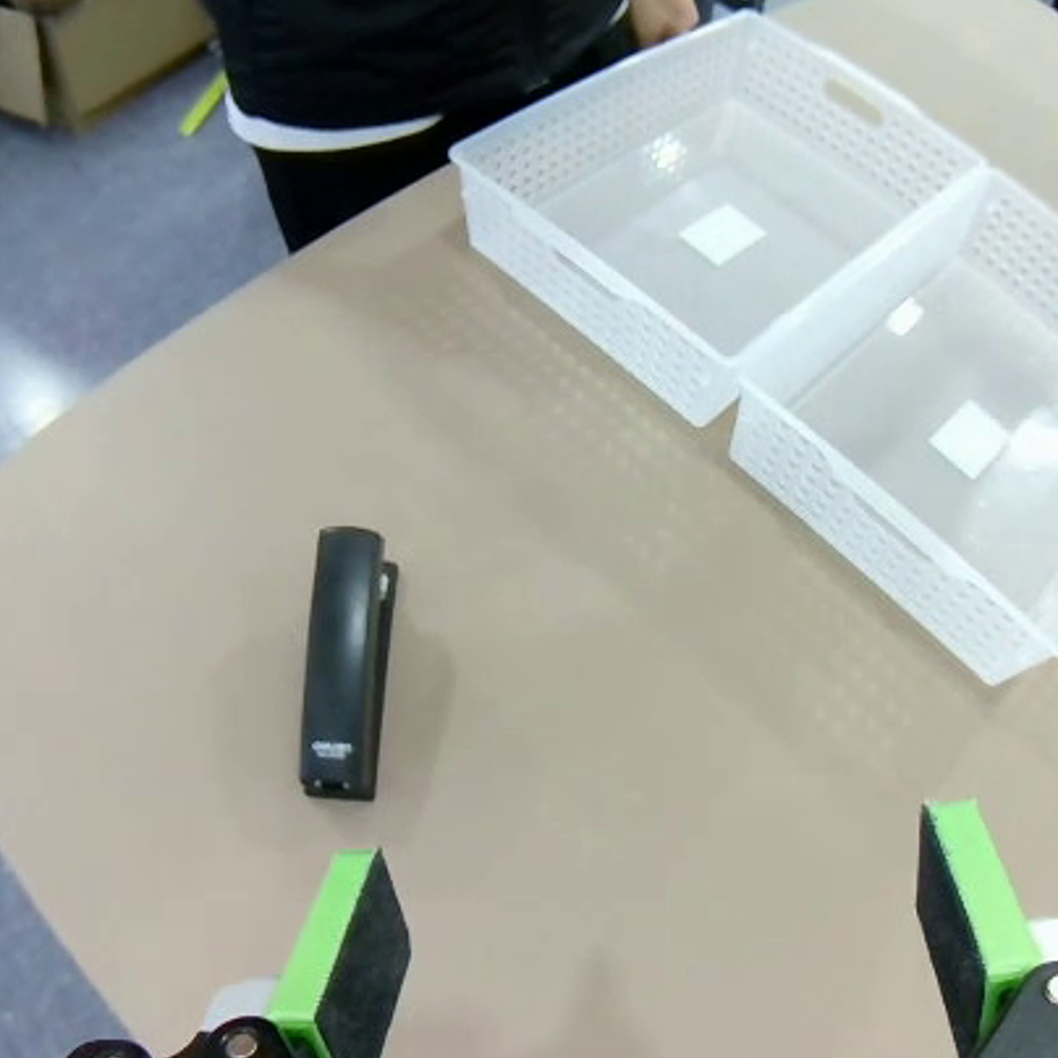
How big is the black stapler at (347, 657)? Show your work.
Actual span ≈ 11.8 cm
Opposite edges: (333, 798), (360, 530)
Span in the image = √((360 - 333)² + (798 - 530)²) = 269 px
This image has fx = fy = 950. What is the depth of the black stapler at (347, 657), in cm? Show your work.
Distance from the camera = focal length × actual span / span in the image = 950 × 11.8 / 269 = 41.7 cm
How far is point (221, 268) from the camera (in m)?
1.710
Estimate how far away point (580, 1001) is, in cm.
39.1
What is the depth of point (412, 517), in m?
0.484
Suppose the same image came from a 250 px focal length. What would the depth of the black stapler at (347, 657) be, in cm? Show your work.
Distance from the camera = focal length × actual span / span in the image = 250 × 11.8 / 269 = 11.0 cm
